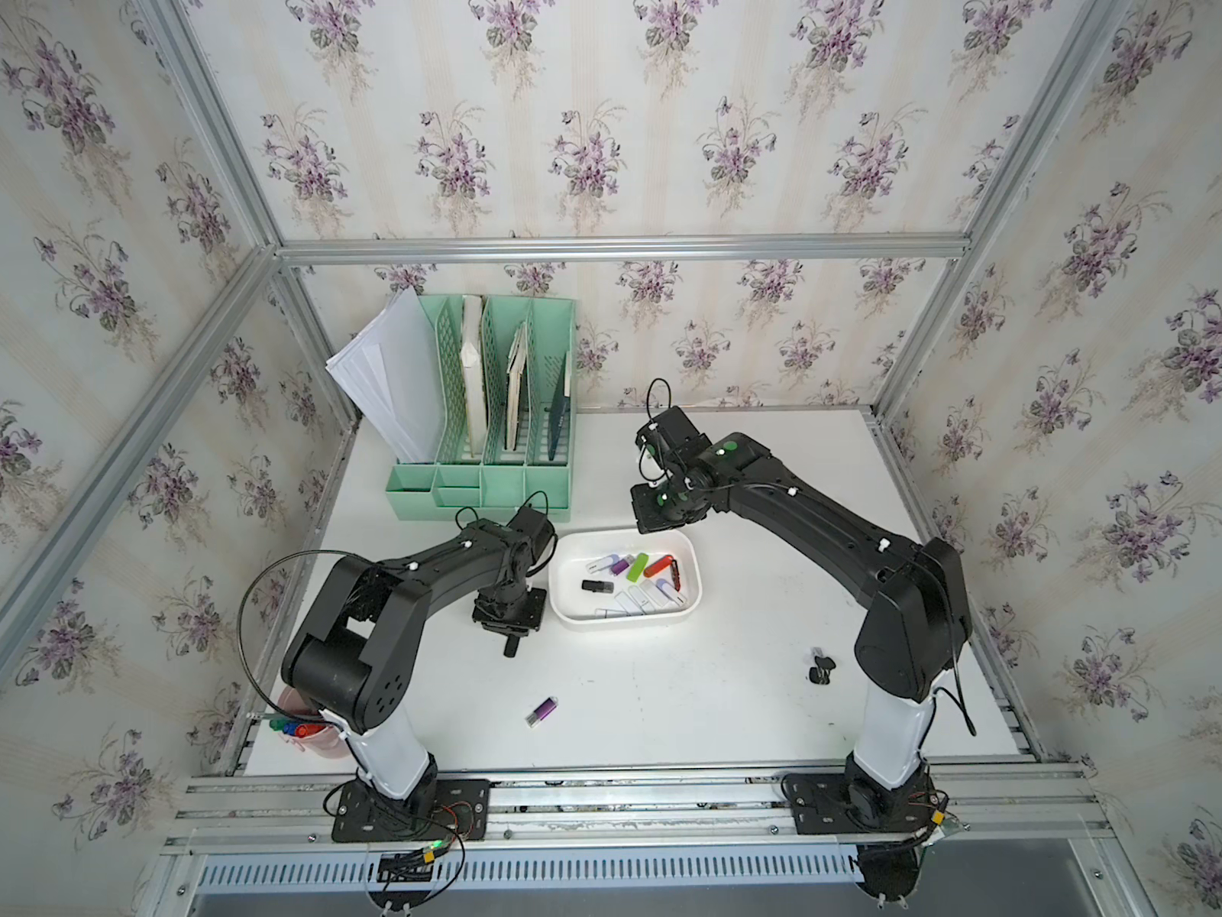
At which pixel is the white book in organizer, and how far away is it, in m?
(476, 398), 1.011 m
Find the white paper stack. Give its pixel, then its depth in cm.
(405, 397), 99.4 cm
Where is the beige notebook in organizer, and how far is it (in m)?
(515, 396), 1.034 m
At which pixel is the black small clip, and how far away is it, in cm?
(818, 674), 86.1 cm
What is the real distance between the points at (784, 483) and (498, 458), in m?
0.705
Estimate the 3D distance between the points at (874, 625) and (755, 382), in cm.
82.0
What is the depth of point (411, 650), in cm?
49.1
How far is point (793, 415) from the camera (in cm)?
124.2
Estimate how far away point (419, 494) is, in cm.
98.8
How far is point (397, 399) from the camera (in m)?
0.990
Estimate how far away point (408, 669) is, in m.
0.498
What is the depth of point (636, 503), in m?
0.766
